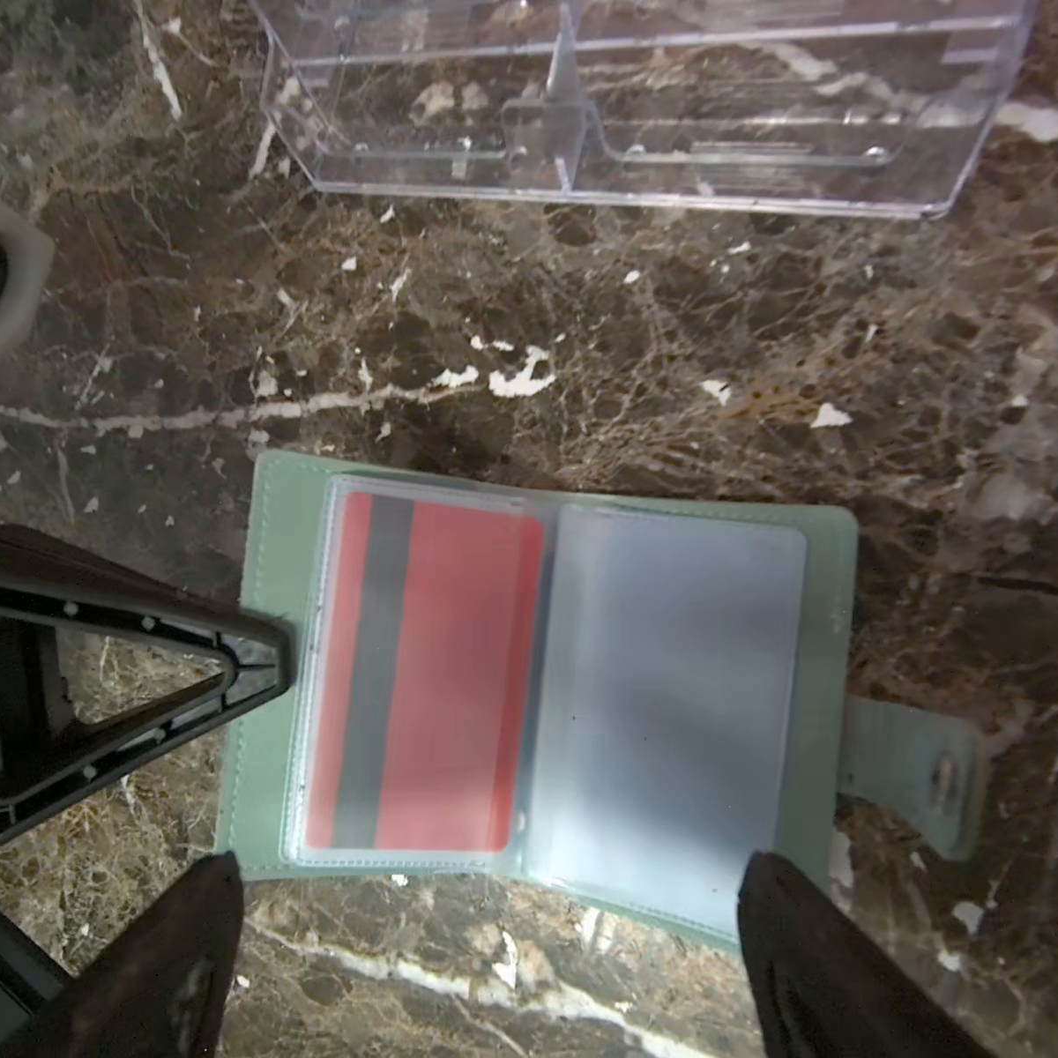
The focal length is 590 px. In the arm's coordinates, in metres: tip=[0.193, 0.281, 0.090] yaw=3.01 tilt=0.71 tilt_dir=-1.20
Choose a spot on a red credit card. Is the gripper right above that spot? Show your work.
Red credit card: pixel (435, 578)
Going straight down, the gripper lands at: (580, 787)
Gap right in the image: about -0.032 m
Gap up in the image: about 0.051 m
Image right, in the arm's axes = (cos(yaw), sin(yaw)) = (cos(3.01), sin(3.01)) = (-0.991, 0.131)
Image up, in the arm's axes = (-sin(yaw), cos(yaw)) = (-0.131, -0.991)
Move = gap right * image right + gap up * image up = -0.032 * (-0.991, 0.131) + 0.051 * (-0.131, -0.991) = (0.025, -0.055) m
Target = tip + move = (0.193, 0.281) + (0.025, -0.055) = (0.218, 0.226) m
Distance to move = sqrt(0.025^2 + (-0.055)^2) = 0.060 m
Lined up (within 0.02 m)? 0.060 >= 0.02, so no
